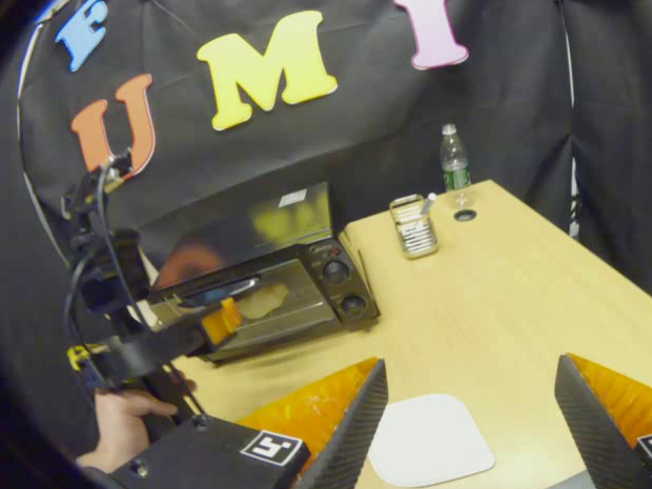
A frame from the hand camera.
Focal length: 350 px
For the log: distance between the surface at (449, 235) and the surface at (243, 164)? 61.9 cm.
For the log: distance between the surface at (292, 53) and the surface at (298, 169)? 38.0 cm.
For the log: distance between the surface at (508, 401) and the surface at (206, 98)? 103.1 cm.
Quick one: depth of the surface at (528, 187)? 97.3 cm.
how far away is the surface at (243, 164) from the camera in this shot 93.4 cm.
